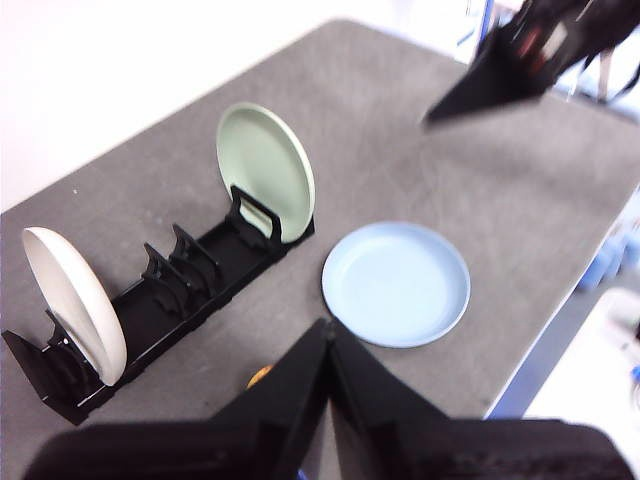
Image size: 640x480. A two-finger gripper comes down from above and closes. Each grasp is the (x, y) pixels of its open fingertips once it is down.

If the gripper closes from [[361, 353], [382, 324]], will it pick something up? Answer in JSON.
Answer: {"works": true}

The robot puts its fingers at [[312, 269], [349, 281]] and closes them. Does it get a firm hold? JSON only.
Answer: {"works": false, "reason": "blocked"}

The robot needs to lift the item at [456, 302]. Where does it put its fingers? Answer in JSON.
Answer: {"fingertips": [[415, 253], [439, 232]]}

